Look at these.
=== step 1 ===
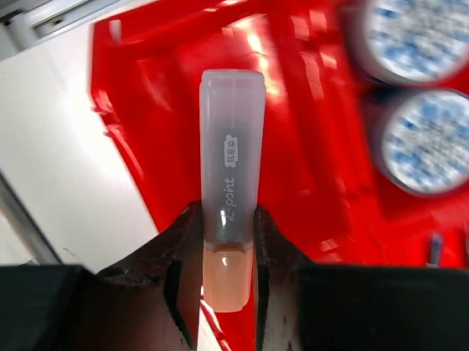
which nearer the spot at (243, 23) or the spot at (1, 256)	spot at (243, 23)
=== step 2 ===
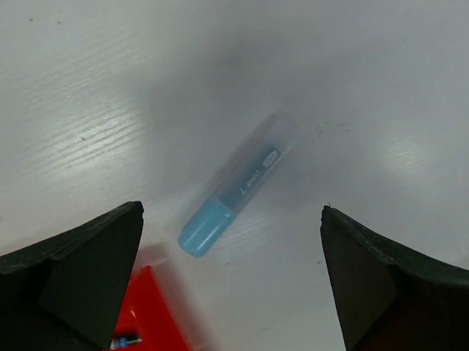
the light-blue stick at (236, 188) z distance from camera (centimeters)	23.5
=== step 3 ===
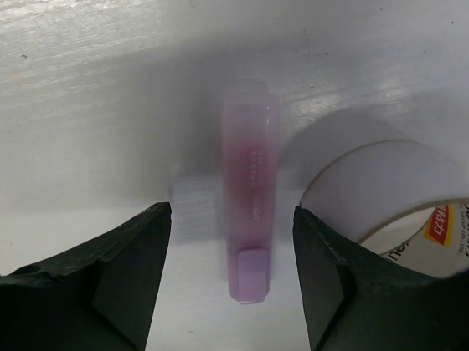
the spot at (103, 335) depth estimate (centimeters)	8.2
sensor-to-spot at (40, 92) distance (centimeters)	12.4
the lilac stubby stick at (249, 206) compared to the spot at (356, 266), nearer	spot at (356, 266)
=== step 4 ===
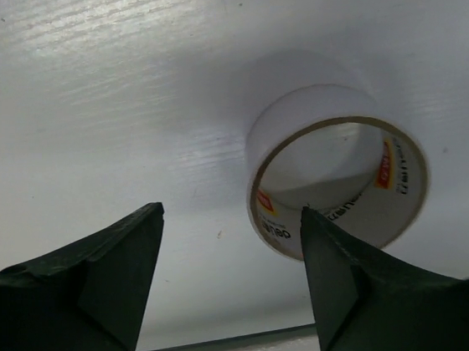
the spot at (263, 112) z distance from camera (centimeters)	17.2
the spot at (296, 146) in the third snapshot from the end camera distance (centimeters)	24.5
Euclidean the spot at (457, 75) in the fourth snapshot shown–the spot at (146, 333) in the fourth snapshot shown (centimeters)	27.7
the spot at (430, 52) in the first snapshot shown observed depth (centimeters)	17.0
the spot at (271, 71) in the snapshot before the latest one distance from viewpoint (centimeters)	12.9
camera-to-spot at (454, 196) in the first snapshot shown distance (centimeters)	19.5
